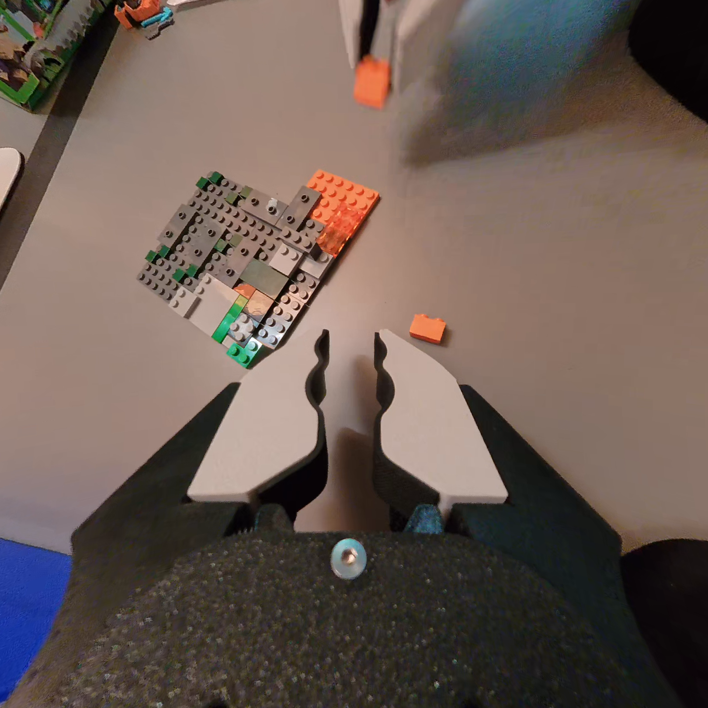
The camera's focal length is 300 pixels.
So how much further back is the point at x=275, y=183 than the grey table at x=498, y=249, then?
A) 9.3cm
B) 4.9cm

B) 4.9cm

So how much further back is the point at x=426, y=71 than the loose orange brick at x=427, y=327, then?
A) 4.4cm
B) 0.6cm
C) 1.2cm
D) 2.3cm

A) 4.4cm

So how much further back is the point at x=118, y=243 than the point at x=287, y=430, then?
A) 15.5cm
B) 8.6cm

A) 15.5cm

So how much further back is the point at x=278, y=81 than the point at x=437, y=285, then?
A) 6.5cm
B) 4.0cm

A) 6.5cm

